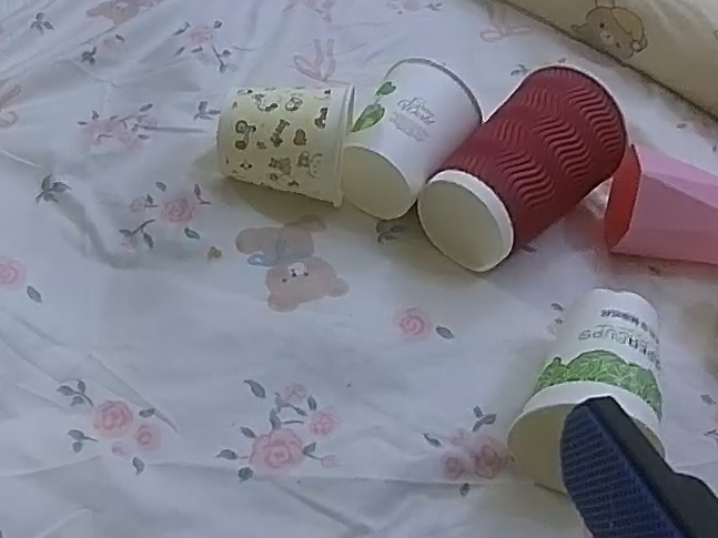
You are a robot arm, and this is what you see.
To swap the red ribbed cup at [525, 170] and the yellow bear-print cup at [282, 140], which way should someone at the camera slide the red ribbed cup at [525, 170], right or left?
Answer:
left
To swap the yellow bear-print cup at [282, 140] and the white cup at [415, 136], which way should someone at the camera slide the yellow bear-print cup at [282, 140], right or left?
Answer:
right
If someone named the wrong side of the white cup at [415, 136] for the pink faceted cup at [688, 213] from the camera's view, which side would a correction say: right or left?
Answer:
right
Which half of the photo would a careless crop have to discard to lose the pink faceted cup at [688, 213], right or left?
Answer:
right
